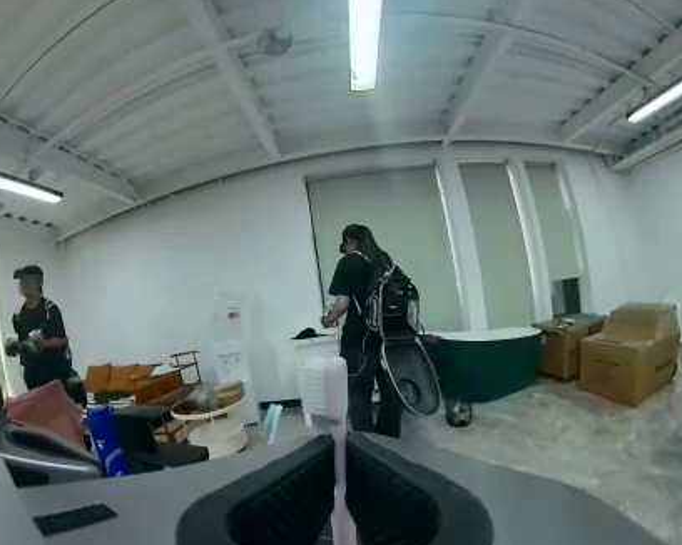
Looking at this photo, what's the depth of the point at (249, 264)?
The depth of the point at (249, 264) is 2.714 metres.
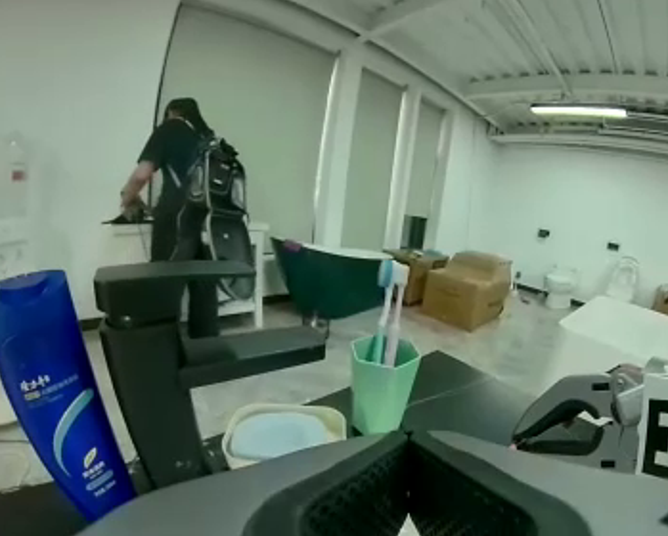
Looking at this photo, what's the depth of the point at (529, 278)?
The depth of the point at (529, 278) is 4.006 metres.
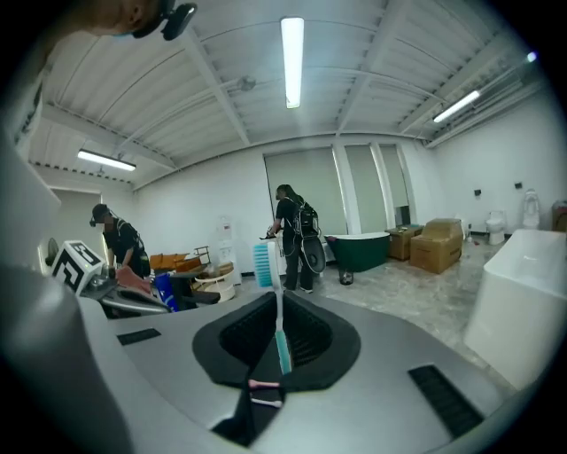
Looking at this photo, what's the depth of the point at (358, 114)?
The depth of the point at (358, 114) is 2.017 metres.
